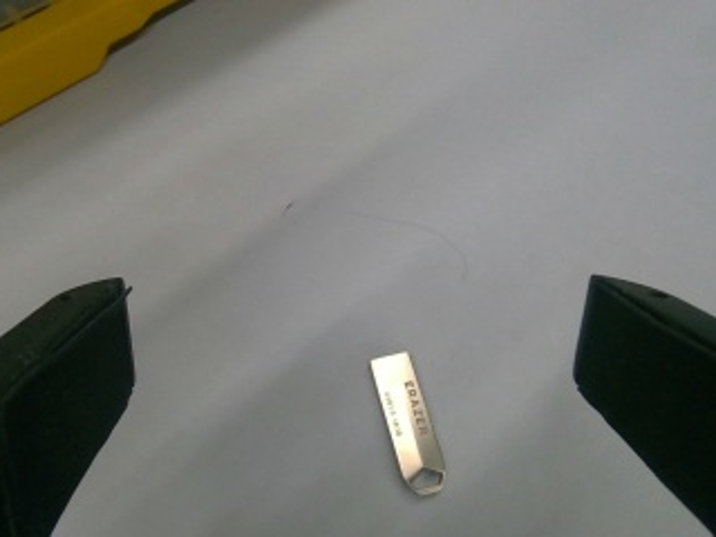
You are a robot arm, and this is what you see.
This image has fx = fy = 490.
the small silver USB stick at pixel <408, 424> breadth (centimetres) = 1.3
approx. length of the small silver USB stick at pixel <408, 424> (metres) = 0.038
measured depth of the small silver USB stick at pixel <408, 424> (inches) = 5.4
